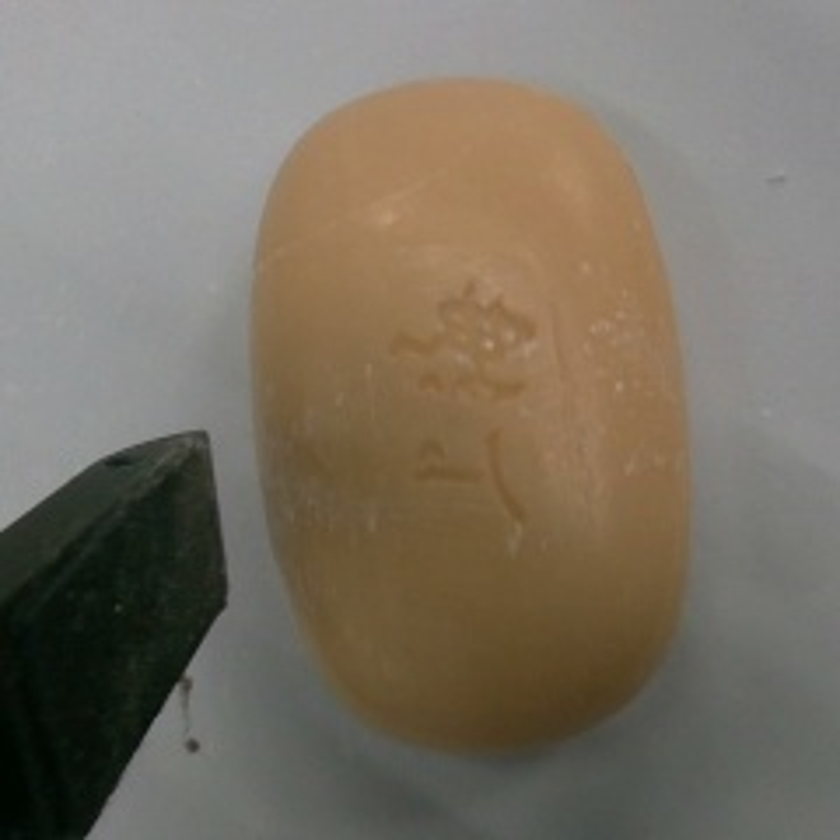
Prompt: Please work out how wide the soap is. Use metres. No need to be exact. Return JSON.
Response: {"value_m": 0.05}

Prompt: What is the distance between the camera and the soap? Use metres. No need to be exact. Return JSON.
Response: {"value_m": 0.09}

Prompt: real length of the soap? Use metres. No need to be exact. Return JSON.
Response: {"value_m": 0.09}

